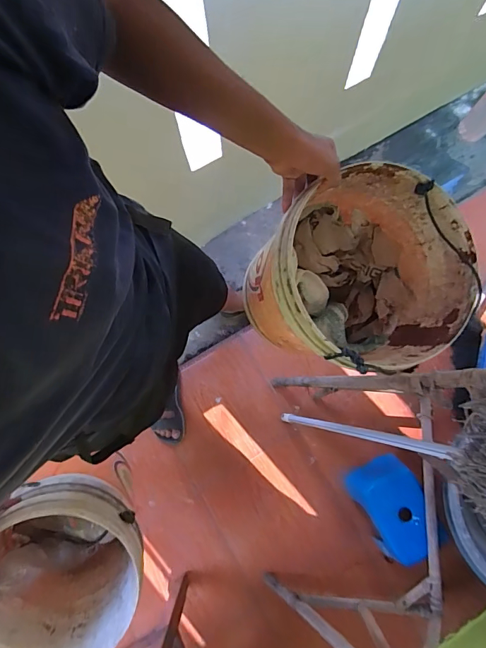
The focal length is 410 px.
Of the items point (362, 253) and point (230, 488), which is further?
point (230, 488)

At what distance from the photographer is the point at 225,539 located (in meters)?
1.38

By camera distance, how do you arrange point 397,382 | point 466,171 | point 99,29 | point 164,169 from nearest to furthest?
point 99,29 < point 397,382 < point 164,169 < point 466,171

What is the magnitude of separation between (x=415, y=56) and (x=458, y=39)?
5.10 inches

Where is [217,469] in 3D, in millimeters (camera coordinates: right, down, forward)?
(-85, 489, 1413)

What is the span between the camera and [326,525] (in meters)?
1.36

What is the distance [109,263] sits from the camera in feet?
0.94

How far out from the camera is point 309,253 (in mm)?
703

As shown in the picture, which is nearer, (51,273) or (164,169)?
(51,273)

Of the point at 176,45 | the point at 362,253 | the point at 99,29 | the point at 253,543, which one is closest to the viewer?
the point at 99,29

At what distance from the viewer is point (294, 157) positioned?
527 mm

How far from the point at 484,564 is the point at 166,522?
93.5 centimetres

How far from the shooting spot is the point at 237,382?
1.48m

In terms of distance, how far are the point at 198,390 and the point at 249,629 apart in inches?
33.25

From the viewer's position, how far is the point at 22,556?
0.83 m

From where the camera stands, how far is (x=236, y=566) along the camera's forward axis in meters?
1.35

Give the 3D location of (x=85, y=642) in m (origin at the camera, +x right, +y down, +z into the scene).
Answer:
(-0.288, 0.580, 0.778)

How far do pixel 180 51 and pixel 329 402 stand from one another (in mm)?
1225

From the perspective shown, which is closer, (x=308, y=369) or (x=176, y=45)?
(x=176, y=45)

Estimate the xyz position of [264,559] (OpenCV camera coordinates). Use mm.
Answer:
(68, 742, 1336)

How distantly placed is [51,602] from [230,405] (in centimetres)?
73.3

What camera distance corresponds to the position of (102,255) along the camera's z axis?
270mm

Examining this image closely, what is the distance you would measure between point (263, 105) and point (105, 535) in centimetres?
83.3
